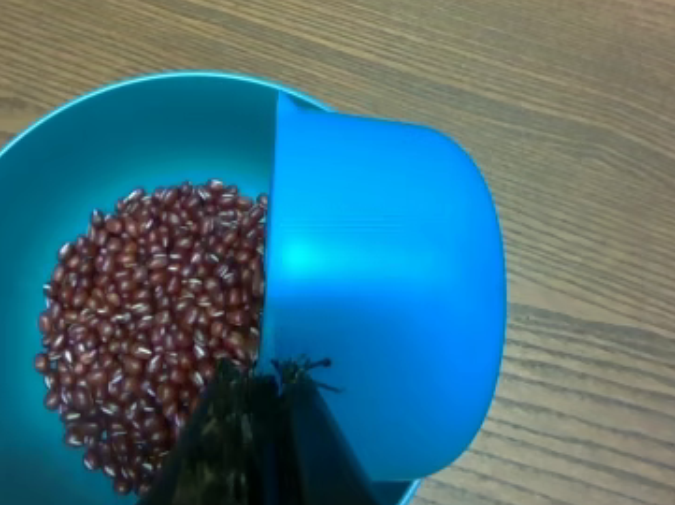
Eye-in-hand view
Q: The small blue scoop: how wide?
A: 20 millimeters
B: 43 millimeters
C: 93 millimeters
A: B: 43 millimeters
Q: Which one is closer up, the blue bowl at (167, 128) or the small blue scoop?
A: the small blue scoop
B: the blue bowl
A: A: the small blue scoop
Q: Along its longest axis, how long is the small blue scoop?
A: 70 millimeters
B: 40 millimeters
A: A: 70 millimeters
